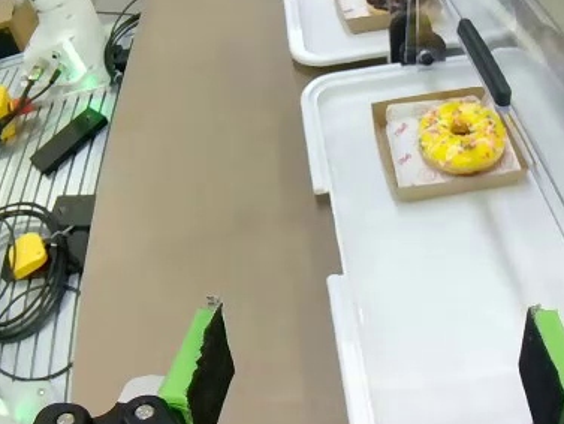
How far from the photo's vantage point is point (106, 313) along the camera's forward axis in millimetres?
518

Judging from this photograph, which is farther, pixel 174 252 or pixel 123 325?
pixel 174 252

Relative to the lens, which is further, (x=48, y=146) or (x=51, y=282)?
(x=48, y=146)

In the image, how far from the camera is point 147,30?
2.733 feet

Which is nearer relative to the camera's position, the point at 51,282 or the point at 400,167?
the point at 400,167

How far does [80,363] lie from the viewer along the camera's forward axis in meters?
0.487

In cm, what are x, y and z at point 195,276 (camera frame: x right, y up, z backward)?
(-8.5, -6.3, -52.7)

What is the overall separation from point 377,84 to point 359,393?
37.0 centimetres

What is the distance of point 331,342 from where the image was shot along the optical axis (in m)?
0.460

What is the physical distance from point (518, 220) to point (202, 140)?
1.213ft

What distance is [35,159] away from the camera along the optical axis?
890 millimetres

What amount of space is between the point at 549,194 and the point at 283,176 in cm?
33.5

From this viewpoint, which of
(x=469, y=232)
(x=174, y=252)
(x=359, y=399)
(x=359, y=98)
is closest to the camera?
(x=359, y=399)

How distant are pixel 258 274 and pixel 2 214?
0.511m

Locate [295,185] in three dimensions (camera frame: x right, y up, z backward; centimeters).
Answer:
(1.4, 2.8, -57.5)

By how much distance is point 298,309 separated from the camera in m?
0.485

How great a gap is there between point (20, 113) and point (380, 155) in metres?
0.732

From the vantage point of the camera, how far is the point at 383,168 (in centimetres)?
56.1

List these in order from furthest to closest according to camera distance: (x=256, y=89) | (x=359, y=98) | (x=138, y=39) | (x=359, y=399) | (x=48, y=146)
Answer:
(x=48, y=146), (x=138, y=39), (x=256, y=89), (x=359, y=98), (x=359, y=399)

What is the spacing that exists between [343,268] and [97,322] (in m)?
0.246

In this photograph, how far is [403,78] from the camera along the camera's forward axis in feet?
2.035

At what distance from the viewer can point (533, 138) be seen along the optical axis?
1.020 feet

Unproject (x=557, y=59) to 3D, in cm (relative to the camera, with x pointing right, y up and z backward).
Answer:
(21.1, 11.7, -37.1)
